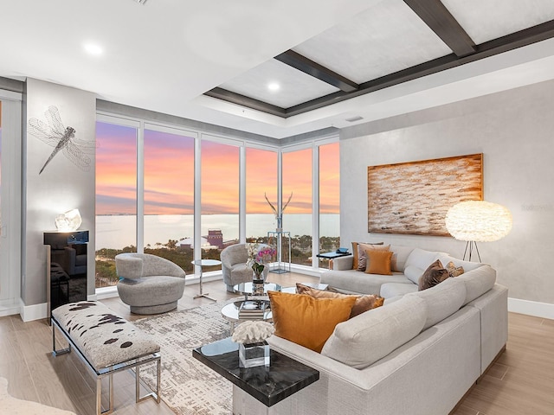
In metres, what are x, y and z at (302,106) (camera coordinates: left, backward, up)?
(-0.46, -5.79, 1.81)

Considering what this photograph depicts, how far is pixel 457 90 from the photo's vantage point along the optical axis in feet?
14.0

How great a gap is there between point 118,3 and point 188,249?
4.21m

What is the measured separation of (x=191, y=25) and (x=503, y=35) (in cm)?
331

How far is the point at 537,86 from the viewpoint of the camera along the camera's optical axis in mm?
3992

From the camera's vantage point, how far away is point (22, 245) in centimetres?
416

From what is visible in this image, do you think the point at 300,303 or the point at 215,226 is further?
the point at 215,226

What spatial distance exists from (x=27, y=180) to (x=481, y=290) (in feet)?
16.3

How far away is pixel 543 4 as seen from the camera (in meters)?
2.99

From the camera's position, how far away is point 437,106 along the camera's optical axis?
16.0ft

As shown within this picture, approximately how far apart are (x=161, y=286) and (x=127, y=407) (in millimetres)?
1965

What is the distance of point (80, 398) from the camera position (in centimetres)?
229

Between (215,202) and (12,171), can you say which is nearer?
(12,171)

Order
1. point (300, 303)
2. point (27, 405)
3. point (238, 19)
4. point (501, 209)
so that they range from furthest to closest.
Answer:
1. point (501, 209)
2. point (238, 19)
3. point (27, 405)
4. point (300, 303)

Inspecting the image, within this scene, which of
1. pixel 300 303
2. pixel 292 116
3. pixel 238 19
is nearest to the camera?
pixel 300 303

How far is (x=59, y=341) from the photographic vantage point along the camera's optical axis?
3.28 meters

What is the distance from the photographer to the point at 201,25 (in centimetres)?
282

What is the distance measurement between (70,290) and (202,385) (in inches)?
98.5

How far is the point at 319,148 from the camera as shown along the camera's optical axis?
6824 mm

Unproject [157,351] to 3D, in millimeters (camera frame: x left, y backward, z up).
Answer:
(825, -2221, -992)

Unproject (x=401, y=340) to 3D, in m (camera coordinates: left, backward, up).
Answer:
(-0.64, -1.65, -0.68)

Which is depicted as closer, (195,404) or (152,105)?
(195,404)

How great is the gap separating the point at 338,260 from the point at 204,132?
11.3 ft
